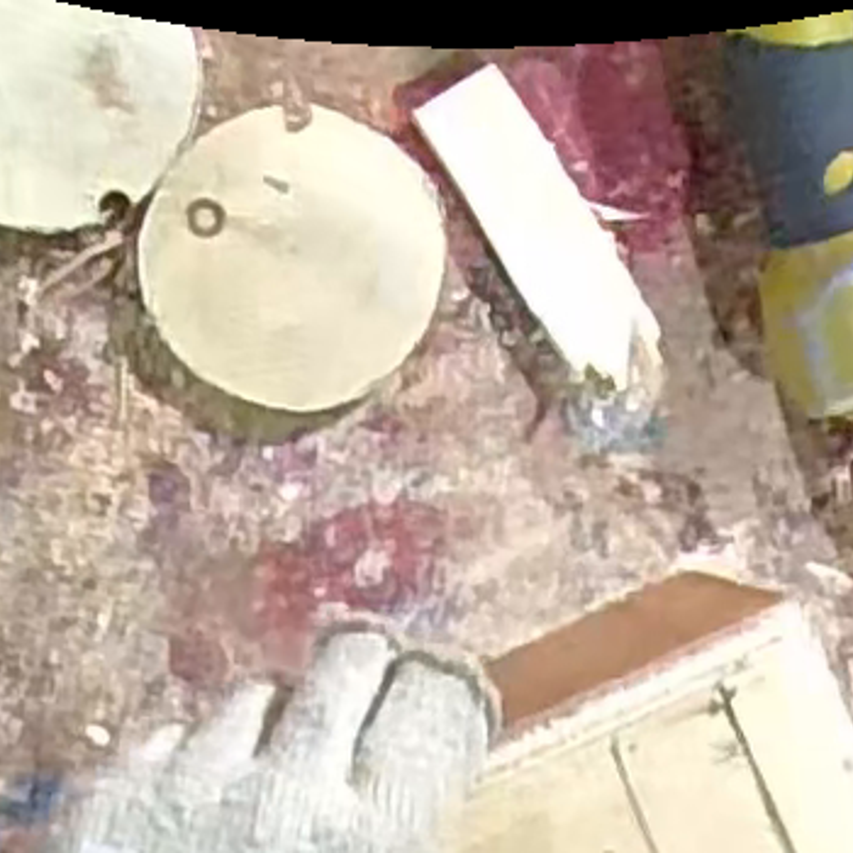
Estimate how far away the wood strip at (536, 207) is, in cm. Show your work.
Opposite edges: (453, 83), (639, 383)
True size ≈ 9.9 cm
Size in the image = √((639 − 453)² + (383 − 83)²) = 353 px
Focal length ≈ 1590 px
Distance from the camera = focal length × true size ÷ size in the image = 1590 × 9.9 ÷ 353 = 44.6 cm
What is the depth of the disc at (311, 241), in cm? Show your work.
Opposite edges: (135, 253), (448, 253)
True size ≈ 8.7 cm
Size in the image = 448 − 135 = 313 px
Distance from the camera = focal length × true size ÷ size in the image = 1590 × 8.7 ÷ 313 = 44.2 cm
